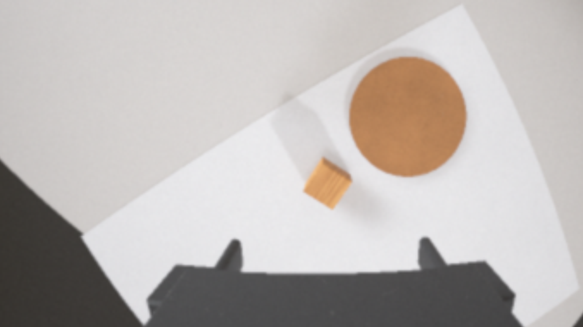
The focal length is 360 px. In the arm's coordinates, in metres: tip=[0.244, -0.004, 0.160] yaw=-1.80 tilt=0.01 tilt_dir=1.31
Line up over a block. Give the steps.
Block: pixel (327, 183)
Where the gripper would land: (330, 177)
Error right in the image ≈ -0.002 m
Error up in the image ≈ -0.005 m
Image right, in the arm's axes = (cos(yaw), sin(yaw)) = (cos(-1.80), sin(-1.80)) = (-0.227, -0.974)
Image up, in the arm's axes = (-sin(yaw), cos(yaw)) = (0.974, -0.227)
Move = error right · image right + error up · image up = -0.002 · (-0.227, -0.974) + (-0.005) · (0.974, -0.227) = (-0.004, 0.003) m
New position = tip + move = (0.244, -0.004) + (-0.004, 0.003) = (0.240, -0.001) m
Distance to move = √((-0.004)² + 0.003²) = 0.005 m
Lined up before moving (within 0.02 m)? 0.005 < 0.02, so yes
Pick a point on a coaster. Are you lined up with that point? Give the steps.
Coaster: pixel (408, 116)
Where the gripper would land: (330, 177)
Error right in the image ≈ 0.066 m
Error up in the image ≈ 0.046 m
Image right, in the arm's axes = (cos(yaw), sin(yaw)) = (cos(-1.80), sin(-1.80)) = (-0.227, -0.974)
Image up, in the arm's axes = (-sin(yaw), cos(yaw)) = (0.974, -0.227)
Move = error right · image right + error up · image up = 0.066 · (-0.227, -0.974) + 0.046 · (0.974, -0.227) = (0.030, -0.075) m
New position = tip + move = (0.244, -0.004) + (0.030, -0.075) = (0.274, -0.079) m
Distance to move = √(0.030² + (-0.075)²) = 0.081 m
Lined up (within 0.02 m)? 0.081 ≥ 0.02, so no
